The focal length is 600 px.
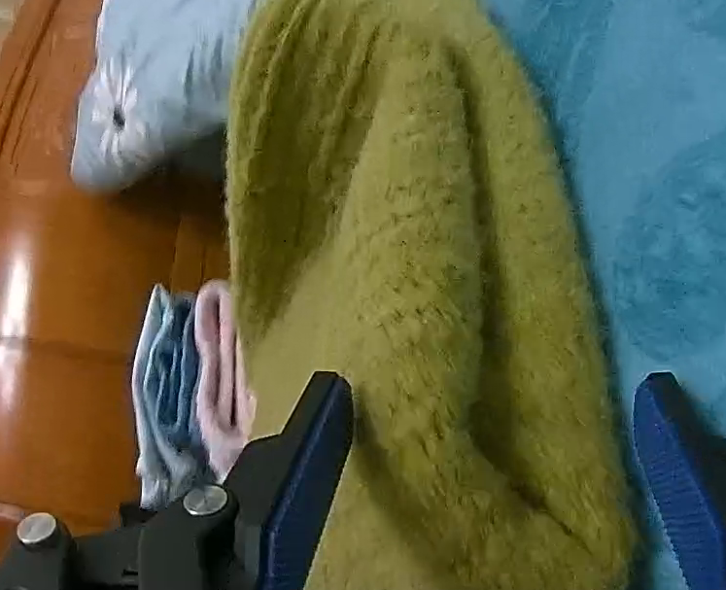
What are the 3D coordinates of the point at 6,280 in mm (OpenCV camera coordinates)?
(-616, -6, 888)

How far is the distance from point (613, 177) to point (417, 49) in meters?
0.080

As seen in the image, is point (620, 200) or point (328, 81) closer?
point (620, 200)

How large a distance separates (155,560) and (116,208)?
98.3 centimetres

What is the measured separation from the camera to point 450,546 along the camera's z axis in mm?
120

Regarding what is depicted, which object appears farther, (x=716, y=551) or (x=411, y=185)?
(x=411, y=185)

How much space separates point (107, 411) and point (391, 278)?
858 millimetres

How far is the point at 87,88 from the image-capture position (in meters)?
0.846

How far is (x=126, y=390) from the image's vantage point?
2.914 feet

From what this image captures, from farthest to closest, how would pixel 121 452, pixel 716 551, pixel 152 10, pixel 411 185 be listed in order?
pixel 121 452 → pixel 152 10 → pixel 411 185 → pixel 716 551

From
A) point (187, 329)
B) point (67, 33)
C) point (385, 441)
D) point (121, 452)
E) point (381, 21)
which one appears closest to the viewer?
point (385, 441)

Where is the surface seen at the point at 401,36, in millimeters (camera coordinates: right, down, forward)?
(11, -85, 185)

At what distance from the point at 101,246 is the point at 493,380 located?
3.048ft

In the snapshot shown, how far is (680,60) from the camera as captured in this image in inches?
4.61

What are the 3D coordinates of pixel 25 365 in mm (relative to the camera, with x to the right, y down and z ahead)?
(-556, 127, 857)

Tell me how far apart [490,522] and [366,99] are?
13.9 cm

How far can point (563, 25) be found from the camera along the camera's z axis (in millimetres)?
174

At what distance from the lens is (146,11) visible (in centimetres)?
75.6

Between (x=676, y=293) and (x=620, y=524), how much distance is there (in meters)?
0.052

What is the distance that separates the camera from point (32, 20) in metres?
1.039

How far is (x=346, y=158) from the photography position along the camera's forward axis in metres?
0.204

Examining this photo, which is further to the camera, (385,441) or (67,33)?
(67,33)

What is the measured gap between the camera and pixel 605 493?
11.6 centimetres
